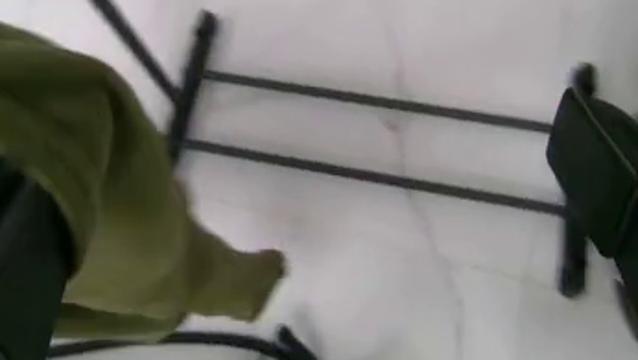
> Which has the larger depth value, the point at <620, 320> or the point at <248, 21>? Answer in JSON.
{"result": "point at <248, 21>"}
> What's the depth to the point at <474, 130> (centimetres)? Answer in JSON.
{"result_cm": 109.2}
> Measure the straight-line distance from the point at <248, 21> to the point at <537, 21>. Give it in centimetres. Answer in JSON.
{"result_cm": 56.5}
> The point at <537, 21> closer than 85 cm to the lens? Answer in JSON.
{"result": false}
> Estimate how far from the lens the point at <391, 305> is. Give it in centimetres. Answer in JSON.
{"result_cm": 102.6}
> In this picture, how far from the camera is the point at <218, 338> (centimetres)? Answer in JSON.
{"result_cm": 102.4}
